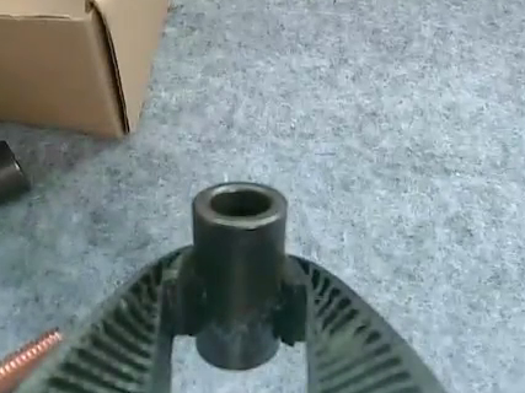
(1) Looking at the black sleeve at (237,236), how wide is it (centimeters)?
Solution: 2.1 cm
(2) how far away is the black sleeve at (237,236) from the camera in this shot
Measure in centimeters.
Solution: 10.3 cm
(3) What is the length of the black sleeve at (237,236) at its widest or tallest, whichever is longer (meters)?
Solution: 0.038 m
